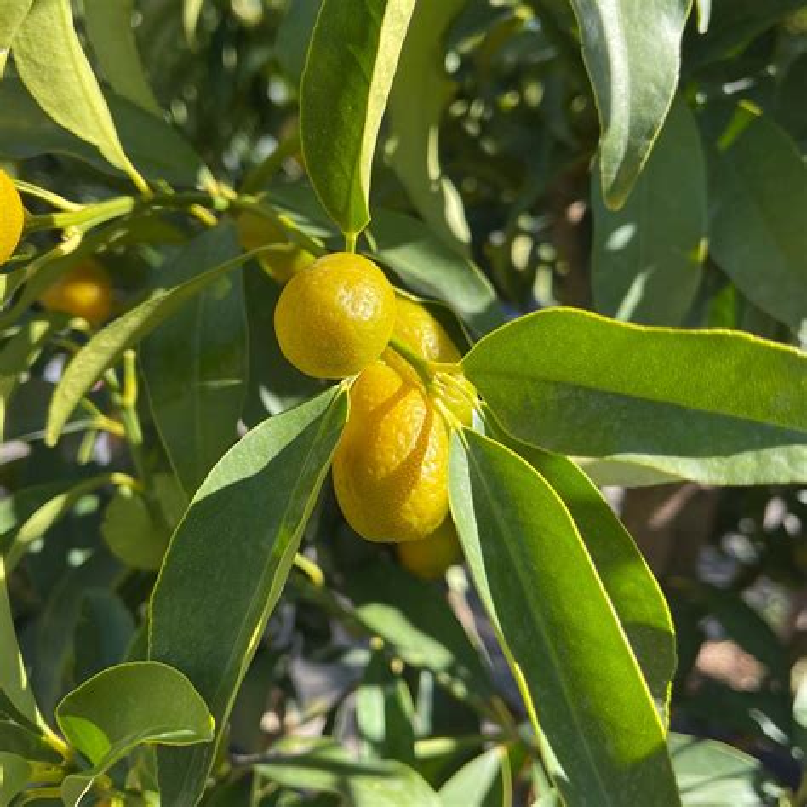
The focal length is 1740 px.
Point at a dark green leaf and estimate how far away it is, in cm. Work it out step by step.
Position in the image: (198, 361)
Opposite edges: (191, 494), (215, 228)
Apparent size = √((215 - 191)² + (494 - 228)²) = 267 px
Actual size ≈ 6.2 cm
Depth = focal length × actual size / apparent size = 1740 × 6.2 / 267 = 40.4 cm
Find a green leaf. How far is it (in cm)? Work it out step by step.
Position in the image: (613, 567)
Opposite edges: (497, 434), (664, 721)
Apparent size = √((664 - 497)² + (721 - 434)²) = 332 px
Actual size ≈ 6.7 cm
Depth = focal length × actual size / apparent size = 1740 × 6.7 / 332 = 35.1 cm
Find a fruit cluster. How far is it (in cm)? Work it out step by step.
Position in the image: (383, 402)
Opposite edges: (336, 256), (438, 576)
Apparent size = √((438 - 336)² + (576 - 256)²) = 336 px
Actual size ≈ 6.7 cm
Depth = focal length × actual size / apparent size = 1740 × 6.7 / 336 = 34.7 cm
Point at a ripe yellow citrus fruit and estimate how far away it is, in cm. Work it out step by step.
Position in the image: (392, 458)
Opposite edges: (382, 361), (395, 542)
Apparent size = √((395 - 382)² + (542 - 361)²) = 181 px
Actual size ≈ 3.6 cm
Depth = focal length × actual size / apparent size = 1740 × 3.6 / 181 = 34.6 cm
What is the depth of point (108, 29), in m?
0.423
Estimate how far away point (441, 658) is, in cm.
50.7
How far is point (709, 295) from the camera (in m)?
0.500
